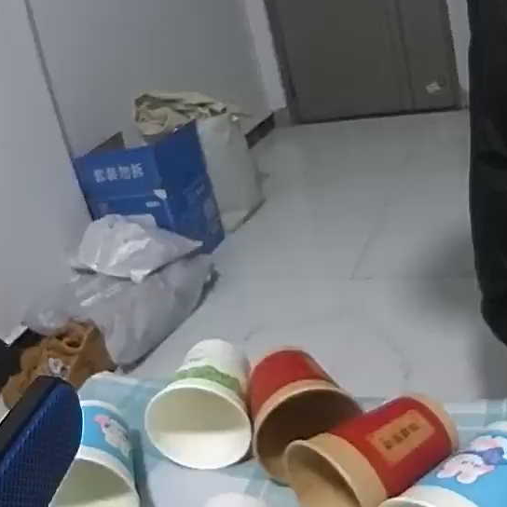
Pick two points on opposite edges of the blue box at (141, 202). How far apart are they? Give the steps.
Real span ≈ 34.3 cm
Edge pixels: (92, 216), (210, 183)
Apparent span = √((210 - 92)² + (216 - 183)²) = 123 px
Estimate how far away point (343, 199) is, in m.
1.793
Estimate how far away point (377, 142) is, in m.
2.262
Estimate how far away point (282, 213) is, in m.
1.797
